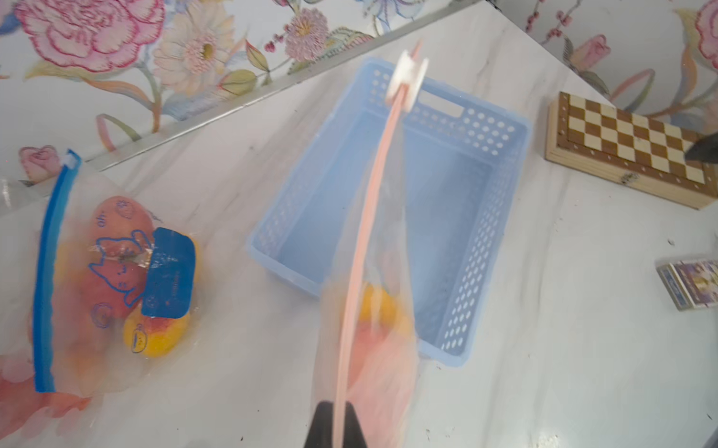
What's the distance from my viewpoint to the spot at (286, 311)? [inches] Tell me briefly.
Maybe 15.4 inches.
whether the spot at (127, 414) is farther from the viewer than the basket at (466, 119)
nope
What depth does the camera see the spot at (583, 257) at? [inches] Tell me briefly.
18.8 inches from the camera.
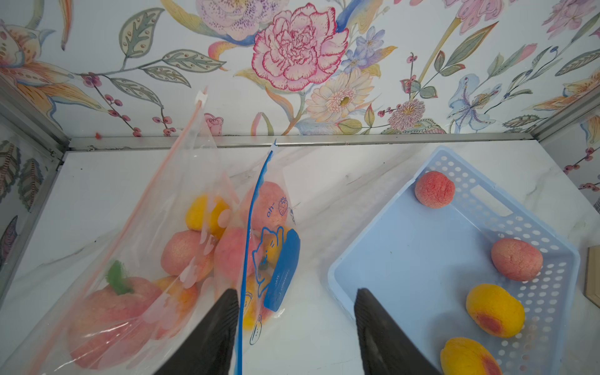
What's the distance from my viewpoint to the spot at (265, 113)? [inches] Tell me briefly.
Maybe 16.4 inches.
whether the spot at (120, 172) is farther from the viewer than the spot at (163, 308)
yep
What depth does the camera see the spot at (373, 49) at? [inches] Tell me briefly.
14.1 inches from the camera.
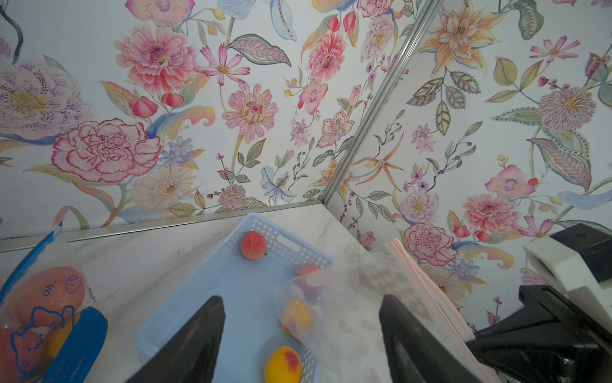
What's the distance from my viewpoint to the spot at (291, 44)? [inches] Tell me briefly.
Maybe 20.4 inches.
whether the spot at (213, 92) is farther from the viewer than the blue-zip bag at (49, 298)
yep
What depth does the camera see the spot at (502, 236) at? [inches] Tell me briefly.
23.8 inches from the camera.
